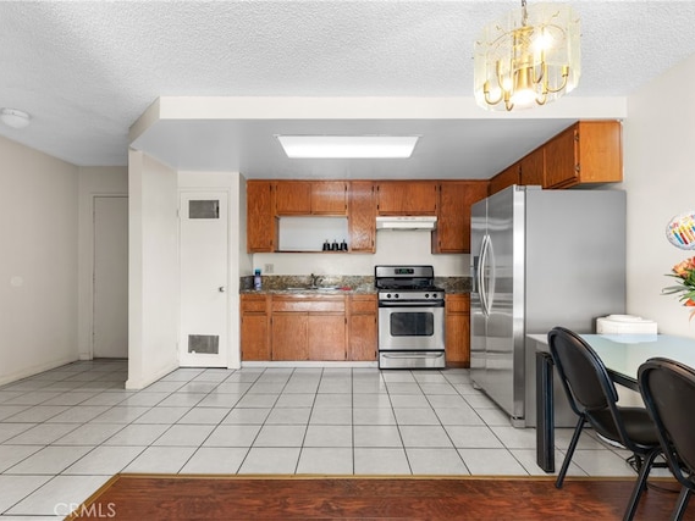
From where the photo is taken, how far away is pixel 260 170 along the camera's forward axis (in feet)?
14.0

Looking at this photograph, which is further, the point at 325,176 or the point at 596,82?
the point at 325,176

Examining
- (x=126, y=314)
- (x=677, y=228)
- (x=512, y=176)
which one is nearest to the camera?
(x=677, y=228)

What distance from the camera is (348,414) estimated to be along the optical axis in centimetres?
299

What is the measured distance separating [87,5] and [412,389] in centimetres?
357

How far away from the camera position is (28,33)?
79.9 inches

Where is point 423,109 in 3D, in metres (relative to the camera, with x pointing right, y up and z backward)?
(0.56, 1.11, -2.76)

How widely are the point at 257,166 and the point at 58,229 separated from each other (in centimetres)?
244

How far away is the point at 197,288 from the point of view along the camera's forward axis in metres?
4.41

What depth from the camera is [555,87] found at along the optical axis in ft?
4.97

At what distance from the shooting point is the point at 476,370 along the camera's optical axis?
356 cm

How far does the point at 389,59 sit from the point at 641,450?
234cm

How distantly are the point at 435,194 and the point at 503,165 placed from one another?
918 millimetres

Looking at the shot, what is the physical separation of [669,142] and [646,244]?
66 centimetres

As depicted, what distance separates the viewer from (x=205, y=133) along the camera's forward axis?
10.1 feet

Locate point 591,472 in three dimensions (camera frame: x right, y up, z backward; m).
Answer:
(1.41, -1.22, -2.14)

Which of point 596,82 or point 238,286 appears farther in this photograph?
point 238,286

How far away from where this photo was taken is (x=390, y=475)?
6.93 feet

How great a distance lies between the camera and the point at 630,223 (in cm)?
266

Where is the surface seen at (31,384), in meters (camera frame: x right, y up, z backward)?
(-3.07, -1.21, -3.74)

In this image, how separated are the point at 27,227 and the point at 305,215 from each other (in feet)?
9.52

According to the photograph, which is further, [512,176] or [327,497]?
[512,176]

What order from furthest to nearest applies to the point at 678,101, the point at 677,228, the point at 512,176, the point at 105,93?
1. the point at 512,176
2. the point at 105,93
3. the point at 678,101
4. the point at 677,228
